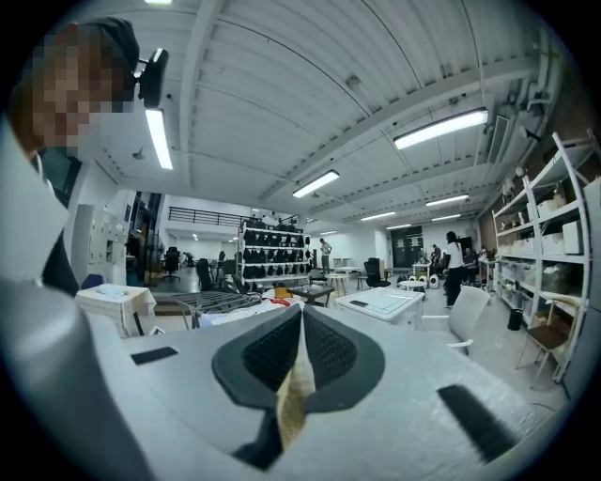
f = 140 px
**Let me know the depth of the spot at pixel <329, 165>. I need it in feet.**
Roughly 8.3ft.

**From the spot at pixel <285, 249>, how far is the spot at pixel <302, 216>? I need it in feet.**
Estimated: 4.9ft.

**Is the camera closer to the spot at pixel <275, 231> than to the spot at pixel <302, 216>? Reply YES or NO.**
YES.

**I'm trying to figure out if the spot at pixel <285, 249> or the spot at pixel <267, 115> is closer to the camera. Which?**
The spot at pixel <267, 115> is closer to the camera.

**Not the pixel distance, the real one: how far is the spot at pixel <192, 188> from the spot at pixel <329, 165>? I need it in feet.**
roughly 10.8ft

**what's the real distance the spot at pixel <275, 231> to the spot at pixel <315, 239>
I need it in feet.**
The distance is about 7.5ft.

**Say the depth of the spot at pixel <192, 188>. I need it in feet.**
The depth is 9.6ft.

